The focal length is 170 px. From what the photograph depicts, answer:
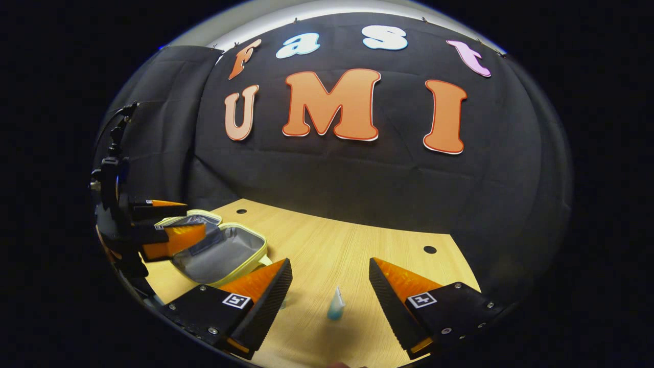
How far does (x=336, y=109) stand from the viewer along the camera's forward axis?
18.86 inches

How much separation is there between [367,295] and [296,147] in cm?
58.3

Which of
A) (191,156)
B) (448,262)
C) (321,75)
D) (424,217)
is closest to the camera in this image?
(448,262)

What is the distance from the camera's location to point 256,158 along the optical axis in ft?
2.182

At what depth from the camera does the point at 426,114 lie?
39.1cm

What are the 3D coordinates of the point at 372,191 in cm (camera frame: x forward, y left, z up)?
(56.2, -15.2, -1.2)

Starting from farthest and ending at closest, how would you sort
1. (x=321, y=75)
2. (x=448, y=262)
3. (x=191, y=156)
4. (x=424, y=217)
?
(x=191, y=156) > (x=424, y=217) > (x=321, y=75) > (x=448, y=262)

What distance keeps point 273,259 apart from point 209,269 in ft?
0.676

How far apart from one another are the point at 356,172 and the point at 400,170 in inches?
5.96

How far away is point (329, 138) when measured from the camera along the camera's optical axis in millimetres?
529

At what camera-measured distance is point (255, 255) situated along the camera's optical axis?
34.6 cm

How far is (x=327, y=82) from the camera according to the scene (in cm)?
45.5

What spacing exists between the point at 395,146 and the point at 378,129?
0.268 feet

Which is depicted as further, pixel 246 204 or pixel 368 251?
pixel 246 204

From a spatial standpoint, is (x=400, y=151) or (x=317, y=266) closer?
(x=317, y=266)

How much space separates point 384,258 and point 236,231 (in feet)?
1.597

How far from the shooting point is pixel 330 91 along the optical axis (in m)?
0.463

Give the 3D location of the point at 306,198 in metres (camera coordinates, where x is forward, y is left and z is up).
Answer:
(0.667, 0.092, -0.043)

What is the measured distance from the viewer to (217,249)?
1.309ft

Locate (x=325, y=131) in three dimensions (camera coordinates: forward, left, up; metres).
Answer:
(0.522, 0.013, 0.219)

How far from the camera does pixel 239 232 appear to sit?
463mm

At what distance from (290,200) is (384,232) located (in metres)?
0.420

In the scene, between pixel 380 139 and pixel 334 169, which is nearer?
pixel 380 139
